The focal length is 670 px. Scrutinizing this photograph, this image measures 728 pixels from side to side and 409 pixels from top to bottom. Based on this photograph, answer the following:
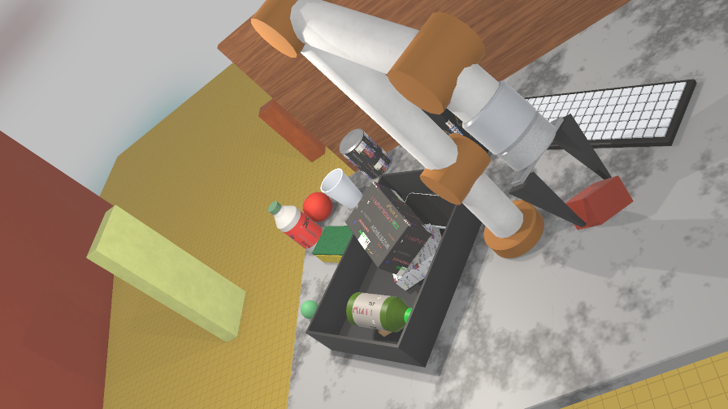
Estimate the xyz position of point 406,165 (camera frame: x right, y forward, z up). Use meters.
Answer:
(0.098, 1.539, 0.089)

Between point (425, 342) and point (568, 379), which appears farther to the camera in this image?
point (425, 342)

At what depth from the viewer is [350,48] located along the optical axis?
81.9 centimetres

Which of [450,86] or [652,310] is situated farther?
[652,310]

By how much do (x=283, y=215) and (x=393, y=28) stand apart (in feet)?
2.662

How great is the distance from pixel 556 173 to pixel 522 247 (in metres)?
0.170

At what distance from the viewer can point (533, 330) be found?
103.0 centimetres

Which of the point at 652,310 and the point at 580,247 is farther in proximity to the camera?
the point at 580,247

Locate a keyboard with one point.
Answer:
(622, 113)

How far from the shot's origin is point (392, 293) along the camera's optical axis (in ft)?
4.272

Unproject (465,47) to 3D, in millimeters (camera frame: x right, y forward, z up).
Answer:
(113, 740, 175)

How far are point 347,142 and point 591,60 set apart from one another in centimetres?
56.1

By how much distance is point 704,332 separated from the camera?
0.851 meters

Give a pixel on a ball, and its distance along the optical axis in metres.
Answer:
(309, 308), 1.408 metres

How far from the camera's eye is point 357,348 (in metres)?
1.226

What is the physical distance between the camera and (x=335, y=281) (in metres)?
1.342

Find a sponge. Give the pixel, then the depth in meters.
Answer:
(332,243), 1.479 meters

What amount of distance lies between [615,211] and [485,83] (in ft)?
0.715

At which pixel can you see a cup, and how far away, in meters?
[341,188], 1.542 meters

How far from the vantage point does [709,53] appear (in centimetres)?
112.0

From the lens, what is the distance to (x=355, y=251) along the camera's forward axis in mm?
1379
